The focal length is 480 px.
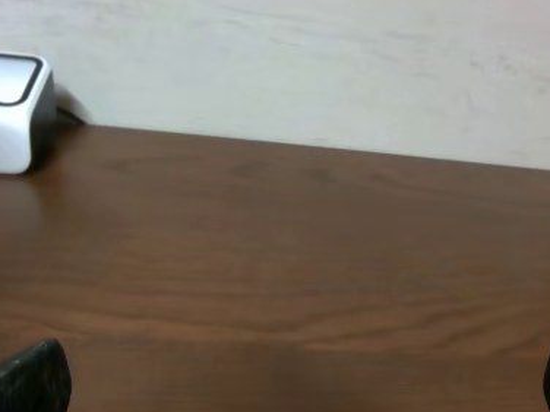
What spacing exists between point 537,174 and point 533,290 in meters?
0.28

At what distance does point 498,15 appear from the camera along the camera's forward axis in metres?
0.55

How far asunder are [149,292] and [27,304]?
0.265 feet

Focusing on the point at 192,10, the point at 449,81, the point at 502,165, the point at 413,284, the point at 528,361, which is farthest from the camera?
the point at 502,165

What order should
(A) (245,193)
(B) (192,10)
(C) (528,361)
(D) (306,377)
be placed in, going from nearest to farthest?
(D) (306,377), (C) (528,361), (A) (245,193), (B) (192,10)

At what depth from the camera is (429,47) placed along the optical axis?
1.850ft

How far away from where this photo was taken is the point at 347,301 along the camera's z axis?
1.203 ft

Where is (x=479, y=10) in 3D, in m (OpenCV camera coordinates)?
(0.240, -0.229, 0.544)

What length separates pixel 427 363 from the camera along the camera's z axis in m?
0.32

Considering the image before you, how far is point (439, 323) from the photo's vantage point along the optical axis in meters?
0.35

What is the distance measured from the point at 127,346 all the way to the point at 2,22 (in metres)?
0.43

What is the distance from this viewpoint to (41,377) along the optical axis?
0.09 metres

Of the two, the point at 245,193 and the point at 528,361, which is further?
the point at 245,193

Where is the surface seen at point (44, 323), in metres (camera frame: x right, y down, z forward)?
(-0.151, 0.078, 0.319)

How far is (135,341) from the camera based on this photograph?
12.35 inches

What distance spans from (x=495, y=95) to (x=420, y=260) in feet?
0.98

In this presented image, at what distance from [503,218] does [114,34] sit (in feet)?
1.59

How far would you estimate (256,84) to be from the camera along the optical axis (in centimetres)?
58.1

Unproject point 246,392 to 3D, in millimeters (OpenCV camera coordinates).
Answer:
(-17, 113, 288)

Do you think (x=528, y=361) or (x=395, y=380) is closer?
(x=395, y=380)

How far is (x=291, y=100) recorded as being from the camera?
0.59 metres

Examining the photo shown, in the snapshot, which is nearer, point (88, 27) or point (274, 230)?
point (274, 230)

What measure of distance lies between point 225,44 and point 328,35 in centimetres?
12.0
